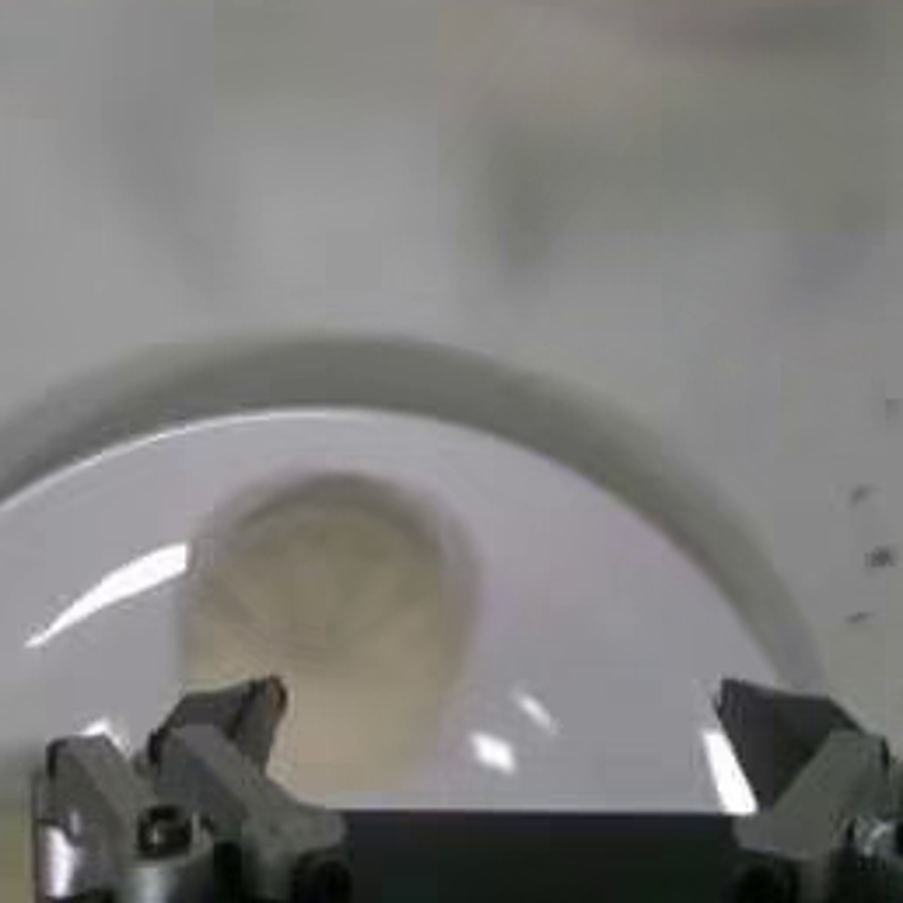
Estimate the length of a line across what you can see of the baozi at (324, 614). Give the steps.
Physical span ≈ 8.8 cm
Opposite edges: (222, 516), (436, 722)
Span in the image = √((436 - 222)² + (722 - 516)²) = 297 px
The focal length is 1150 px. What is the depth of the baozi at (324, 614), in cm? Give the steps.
Depth = focal length · physical span / span in the image = 1150 · 8.8 / 297 = 34.1 cm
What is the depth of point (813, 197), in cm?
36.6
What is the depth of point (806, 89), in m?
0.367
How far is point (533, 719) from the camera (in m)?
0.345
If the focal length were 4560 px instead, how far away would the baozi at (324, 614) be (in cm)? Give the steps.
Depth = focal length · physical span / span in the image = 4560 · 8.8 / 297 = 135.1 cm
